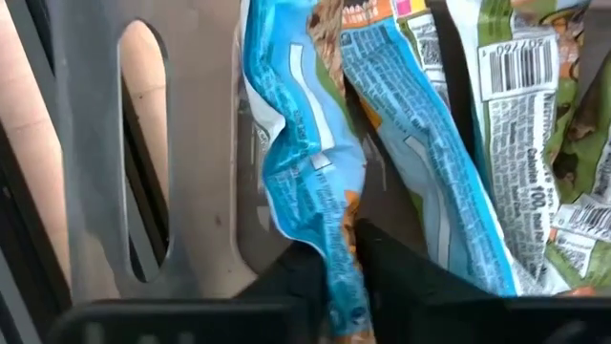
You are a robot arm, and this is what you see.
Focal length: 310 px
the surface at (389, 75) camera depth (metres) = 0.104
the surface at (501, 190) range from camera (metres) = 0.103
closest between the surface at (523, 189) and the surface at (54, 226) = surface at (523, 189)
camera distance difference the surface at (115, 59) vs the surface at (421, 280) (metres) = 0.057
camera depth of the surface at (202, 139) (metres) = 0.129
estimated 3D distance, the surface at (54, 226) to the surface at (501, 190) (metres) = 0.177
